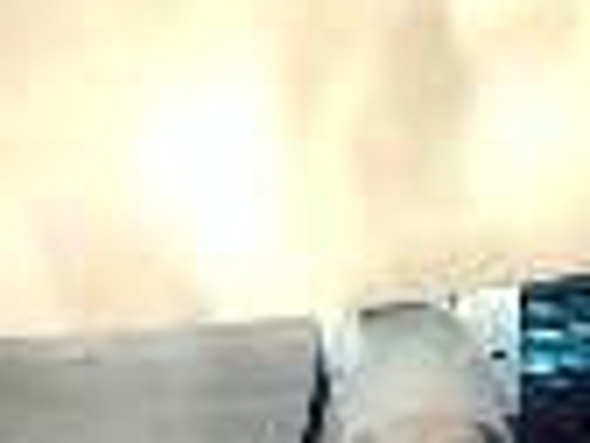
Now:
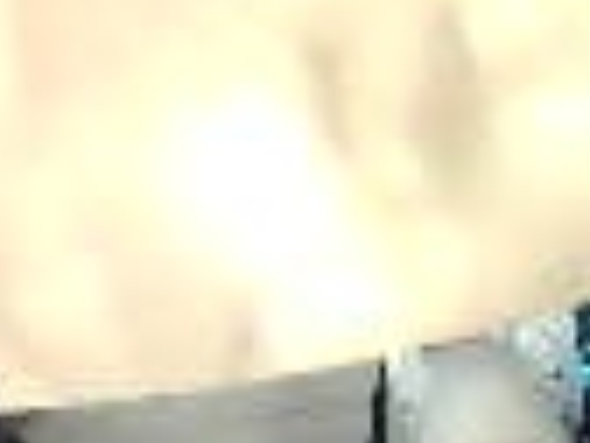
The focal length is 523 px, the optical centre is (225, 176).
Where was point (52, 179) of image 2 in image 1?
[2, 93]
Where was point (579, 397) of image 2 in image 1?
[516, 382]
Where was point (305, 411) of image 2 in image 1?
[241, 385]
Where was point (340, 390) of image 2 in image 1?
[272, 369]
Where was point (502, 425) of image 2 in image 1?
[436, 393]
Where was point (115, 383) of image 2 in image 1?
[43, 317]
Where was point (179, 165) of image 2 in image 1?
[134, 89]
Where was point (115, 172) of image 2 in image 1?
[68, 91]
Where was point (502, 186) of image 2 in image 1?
[461, 149]
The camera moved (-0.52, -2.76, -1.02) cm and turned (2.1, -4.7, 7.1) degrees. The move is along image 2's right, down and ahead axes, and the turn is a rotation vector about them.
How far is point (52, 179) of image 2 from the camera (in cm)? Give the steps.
In image 1: (2, 93)
Lens distortion: too large to triangulate
Depth: about 35.1 cm
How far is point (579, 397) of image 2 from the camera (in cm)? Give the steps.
In image 1: (516, 382)
Lens distortion: too large to triangulate
Depth: about 32.3 cm
